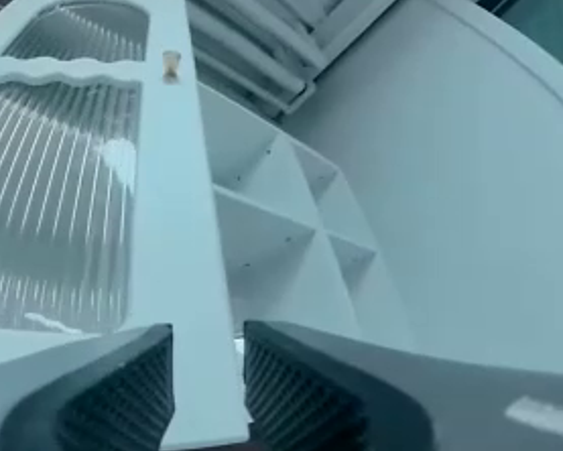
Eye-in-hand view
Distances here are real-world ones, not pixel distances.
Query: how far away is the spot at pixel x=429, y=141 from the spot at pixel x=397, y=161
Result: approx. 15.2 cm
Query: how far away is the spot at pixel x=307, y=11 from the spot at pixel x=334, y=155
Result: approx. 83.0 cm
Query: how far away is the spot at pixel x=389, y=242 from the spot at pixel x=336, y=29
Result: approx. 112.0 cm
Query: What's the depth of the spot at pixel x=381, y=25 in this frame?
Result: approx. 143.5 cm
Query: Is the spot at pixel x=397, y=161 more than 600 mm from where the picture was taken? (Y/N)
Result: Y
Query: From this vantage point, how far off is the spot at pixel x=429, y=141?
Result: approx. 118.1 cm
